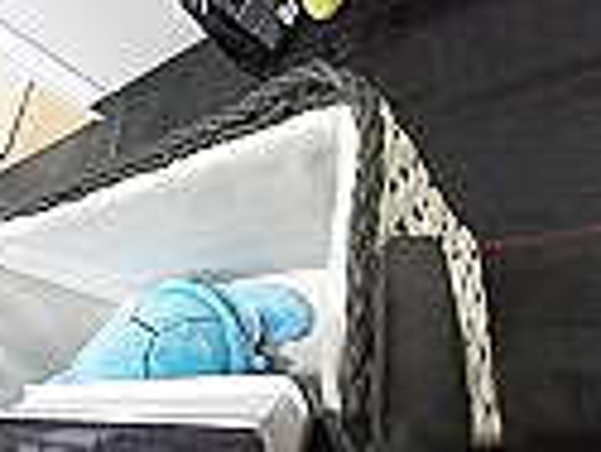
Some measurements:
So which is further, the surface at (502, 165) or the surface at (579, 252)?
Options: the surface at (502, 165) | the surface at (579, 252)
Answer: the surface at (502, 165)
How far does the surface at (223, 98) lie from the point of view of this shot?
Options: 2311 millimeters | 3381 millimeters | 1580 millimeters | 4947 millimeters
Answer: 1580 millimeters
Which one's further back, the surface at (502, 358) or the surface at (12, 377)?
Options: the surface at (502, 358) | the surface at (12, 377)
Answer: the surface at (502, 358)
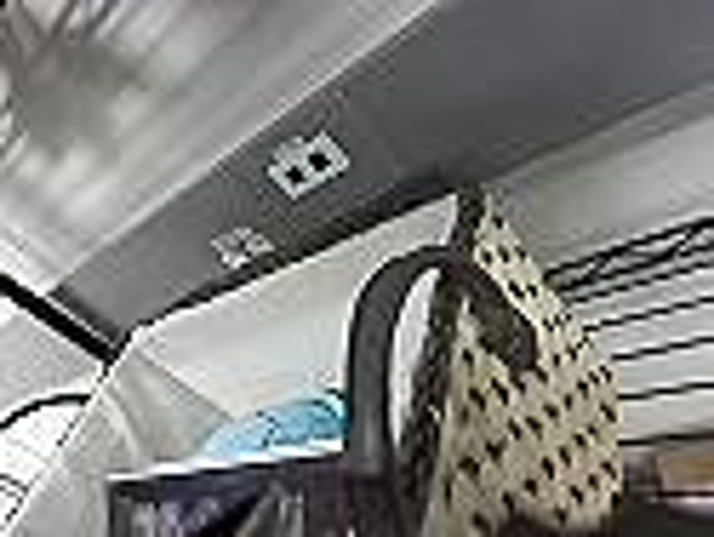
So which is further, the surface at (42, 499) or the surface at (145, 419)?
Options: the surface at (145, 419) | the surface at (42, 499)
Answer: the surface at (145, 419)
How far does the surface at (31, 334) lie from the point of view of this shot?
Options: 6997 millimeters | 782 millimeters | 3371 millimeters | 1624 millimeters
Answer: 782 millimeters
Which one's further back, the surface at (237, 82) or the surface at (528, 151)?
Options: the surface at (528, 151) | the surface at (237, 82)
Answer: the surface at (237, 82)
